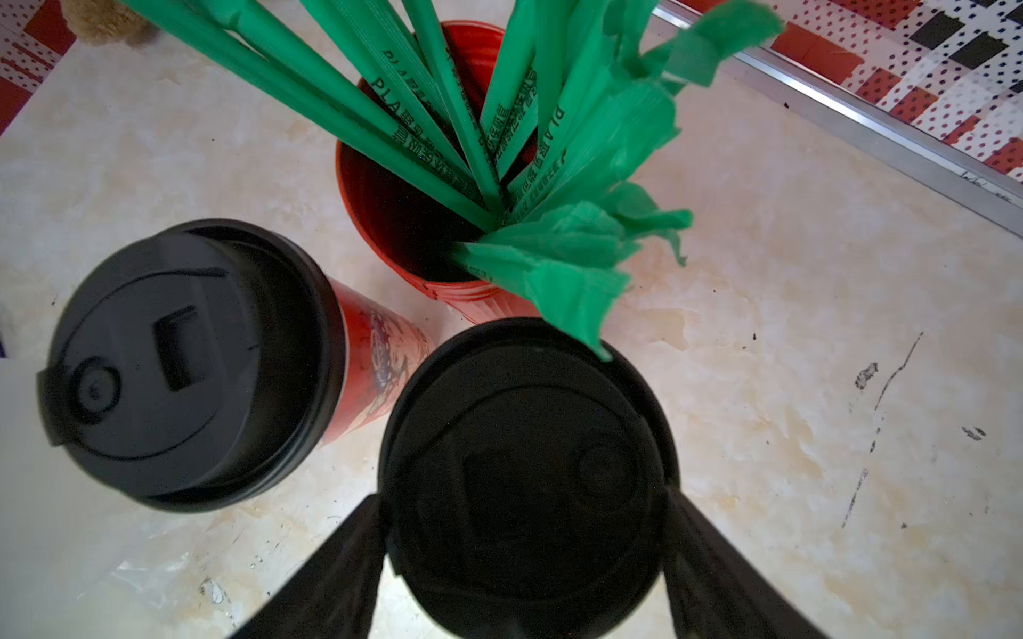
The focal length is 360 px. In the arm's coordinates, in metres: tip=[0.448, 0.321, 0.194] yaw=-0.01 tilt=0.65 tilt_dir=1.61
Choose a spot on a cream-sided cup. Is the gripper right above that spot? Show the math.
Cream-sided cup: pixel (526, 469)
Spot straight below the gripper: (517, 518)
Gap right in the picture ≈ 0.003 m
Gap up in the picture ≈ 0.013 m
Picture right, in the arm's axes = (cos(yaw), sin(yaw)) = (cos(-0.01), sin(-0.01)) = (1.000, -0.010)
Picture up, in the arm's axes = (-sin(yaw), cos(yaw)) = (0.010, 1.000)
Move = gap right · picture right + gap up · picture up = 0.003 · (1.000, -0.010) + 0.013 · (0.010, 1.000) = (0.003, 0.013) m
Goal = tip + move = (0.448, 0.321) + (0.003, 0.013) = (0.451, 0.334) m
Distance to move = √(0.003² + 0.013²) = 0.013 m
Lined up (within 0.02 m)? 0.013 < 0.02, so yes
